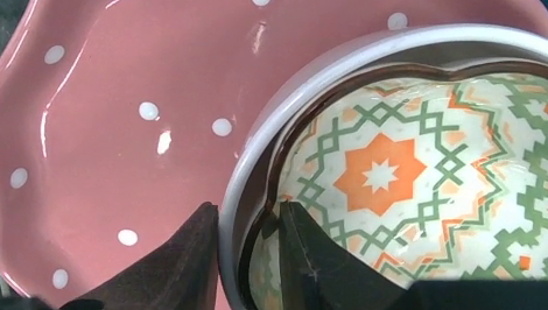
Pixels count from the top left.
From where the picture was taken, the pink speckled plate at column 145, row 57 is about 15 cm away.
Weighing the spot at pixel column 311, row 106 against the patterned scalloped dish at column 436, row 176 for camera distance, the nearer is the spot at pixel column 311, row 106.
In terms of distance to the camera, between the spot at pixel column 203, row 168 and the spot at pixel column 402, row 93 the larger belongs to the spot at pixel column 203, row 168.
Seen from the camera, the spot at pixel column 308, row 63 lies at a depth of 16 cm.
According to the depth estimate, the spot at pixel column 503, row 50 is 12 cm from the camera.
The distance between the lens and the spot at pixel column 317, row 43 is 16 cm.
